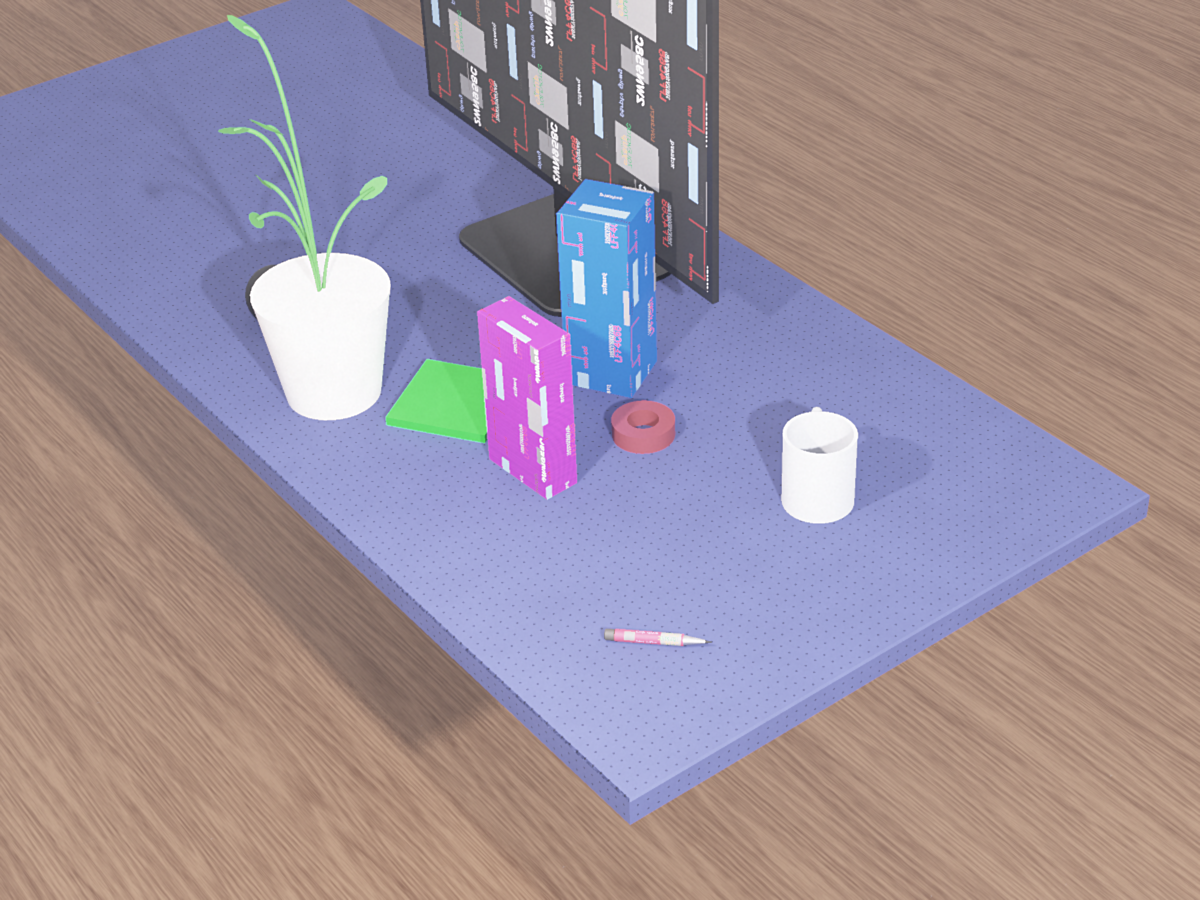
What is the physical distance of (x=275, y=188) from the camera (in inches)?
81.32

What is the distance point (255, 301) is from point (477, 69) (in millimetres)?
456

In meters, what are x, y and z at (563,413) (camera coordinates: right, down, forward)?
(-0.034, -0.034, 1.993)

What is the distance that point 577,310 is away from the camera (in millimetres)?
2124

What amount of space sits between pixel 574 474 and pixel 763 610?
0.26 meters

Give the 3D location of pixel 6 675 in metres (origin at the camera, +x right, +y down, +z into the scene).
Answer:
(-0.826, 0.314, 2.939)

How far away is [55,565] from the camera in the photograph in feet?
10.26

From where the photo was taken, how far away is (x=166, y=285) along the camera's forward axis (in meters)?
2.37

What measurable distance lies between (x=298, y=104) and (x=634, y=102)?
0.72 m

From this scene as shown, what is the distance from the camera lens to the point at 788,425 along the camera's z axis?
1.98 m

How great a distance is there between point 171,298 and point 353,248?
216 millimetres

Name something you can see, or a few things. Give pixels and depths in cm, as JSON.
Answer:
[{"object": "box", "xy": [608, 285], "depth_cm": 209.0}]

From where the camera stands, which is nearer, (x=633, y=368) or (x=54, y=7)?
(x=633, y=368)

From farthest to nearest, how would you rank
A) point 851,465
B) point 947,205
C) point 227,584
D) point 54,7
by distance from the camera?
point 54,7 → point 947,205 → point 227,584 → point 851,465

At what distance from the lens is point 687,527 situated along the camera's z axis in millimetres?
1994

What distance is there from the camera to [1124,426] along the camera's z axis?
331.2cm

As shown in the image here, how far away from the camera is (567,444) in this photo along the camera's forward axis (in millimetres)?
2017

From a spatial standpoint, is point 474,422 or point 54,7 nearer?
point 474,422
